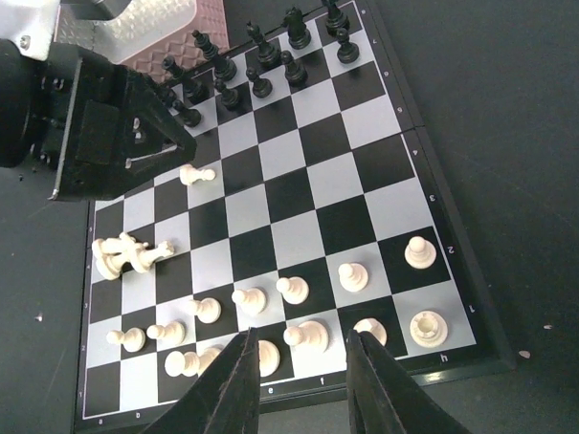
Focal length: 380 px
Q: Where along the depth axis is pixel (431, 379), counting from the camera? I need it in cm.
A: 18.1 centimeters.
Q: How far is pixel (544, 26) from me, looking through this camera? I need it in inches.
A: 9.3 inches.
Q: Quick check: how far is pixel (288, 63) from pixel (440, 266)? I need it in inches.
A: 6.9 inches.
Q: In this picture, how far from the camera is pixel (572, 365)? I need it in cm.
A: 17.3 centimeters.
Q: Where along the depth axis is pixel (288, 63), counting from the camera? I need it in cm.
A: 27.0 centimeters.
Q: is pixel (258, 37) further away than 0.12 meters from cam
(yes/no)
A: Yes.
